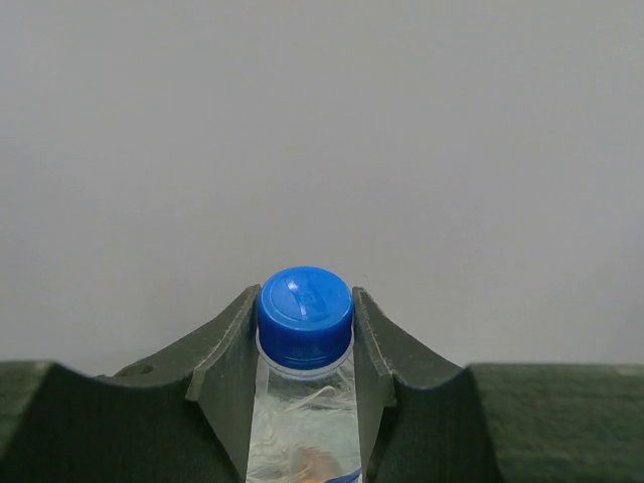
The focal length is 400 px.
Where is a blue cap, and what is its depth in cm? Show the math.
Location: (305, 307)
Opposite edges: (305, 267), (305, 369)
Size in the image = 369 - 267 = 102 px
Real size ≈ 3.2 cm
Depth = focal length × real size / size in the image = 400 × 3.2 / 102 = 12.5 cm
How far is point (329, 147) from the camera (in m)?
0.528
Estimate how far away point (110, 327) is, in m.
0.570
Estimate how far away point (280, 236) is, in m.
0.562
